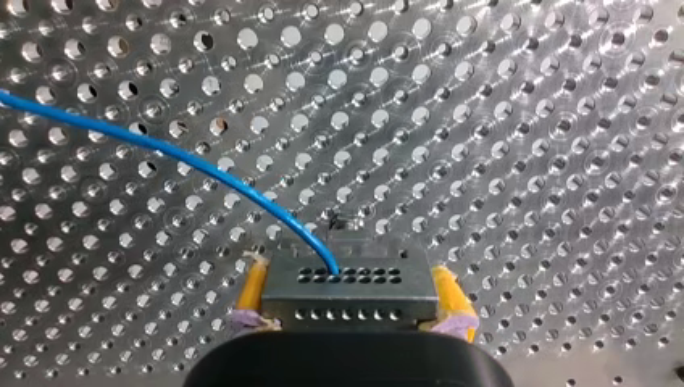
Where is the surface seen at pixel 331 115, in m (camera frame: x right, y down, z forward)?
(-0.006, -0.045, 0.239)

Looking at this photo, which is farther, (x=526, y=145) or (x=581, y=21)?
(x=526, y=145)

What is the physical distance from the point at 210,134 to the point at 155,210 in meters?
0.054

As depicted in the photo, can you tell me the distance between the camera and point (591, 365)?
1.005 ft

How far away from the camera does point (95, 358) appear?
304 millimetres

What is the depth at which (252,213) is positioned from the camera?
26.3 cm

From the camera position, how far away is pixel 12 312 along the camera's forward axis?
0.287 meters

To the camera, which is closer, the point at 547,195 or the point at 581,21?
the point at 581,21

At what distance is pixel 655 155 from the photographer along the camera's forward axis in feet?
0.818

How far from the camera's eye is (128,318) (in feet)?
0.951

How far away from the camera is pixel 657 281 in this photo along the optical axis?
0.281 meters

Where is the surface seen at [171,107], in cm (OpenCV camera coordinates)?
(-8.4, -4.9, 23.7)

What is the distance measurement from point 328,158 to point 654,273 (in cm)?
19.8

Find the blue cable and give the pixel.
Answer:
(200, 163)

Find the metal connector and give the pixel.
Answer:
(347, 292)

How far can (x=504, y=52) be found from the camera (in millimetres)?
228

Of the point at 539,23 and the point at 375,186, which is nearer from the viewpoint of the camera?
the point at 539,23

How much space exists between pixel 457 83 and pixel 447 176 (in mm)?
48
